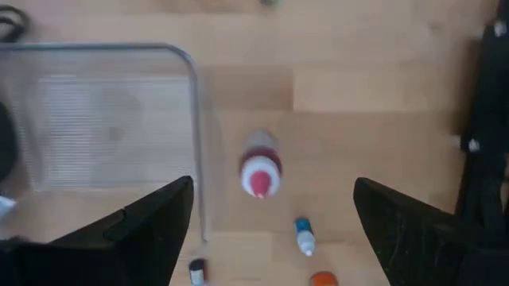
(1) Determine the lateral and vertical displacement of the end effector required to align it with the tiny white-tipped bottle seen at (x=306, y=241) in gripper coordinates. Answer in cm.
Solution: The gripper should go 4 cm right and 13 cm down.
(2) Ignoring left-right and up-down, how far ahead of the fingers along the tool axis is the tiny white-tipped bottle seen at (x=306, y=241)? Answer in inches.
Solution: 5 in ahead.
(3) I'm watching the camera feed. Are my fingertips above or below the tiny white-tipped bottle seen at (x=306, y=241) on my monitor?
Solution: In the camera image, the fingertips are above the tiny white-tipped bottle seen at (x=306, y=241).
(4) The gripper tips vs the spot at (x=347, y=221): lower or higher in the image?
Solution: The gripper tips are higher in the image.
